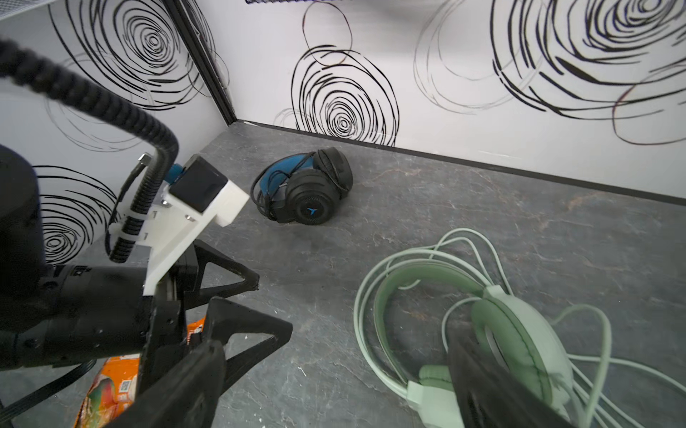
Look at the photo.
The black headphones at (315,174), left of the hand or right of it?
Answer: left
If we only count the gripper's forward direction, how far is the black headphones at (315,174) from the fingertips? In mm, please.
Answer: 338 millimeters
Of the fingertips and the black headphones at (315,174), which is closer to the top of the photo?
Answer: the black headphones at (315,174)
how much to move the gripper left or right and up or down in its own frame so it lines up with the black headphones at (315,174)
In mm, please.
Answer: left: 30 millimeters, down: 44 millimeters
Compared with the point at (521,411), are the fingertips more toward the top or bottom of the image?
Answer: top
